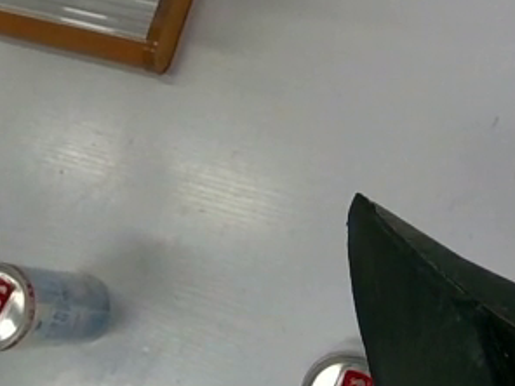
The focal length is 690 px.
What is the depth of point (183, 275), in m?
0.514
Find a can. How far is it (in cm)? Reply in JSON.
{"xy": [32, 306], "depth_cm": 40.3}
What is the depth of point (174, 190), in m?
0.533
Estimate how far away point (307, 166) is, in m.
0.511
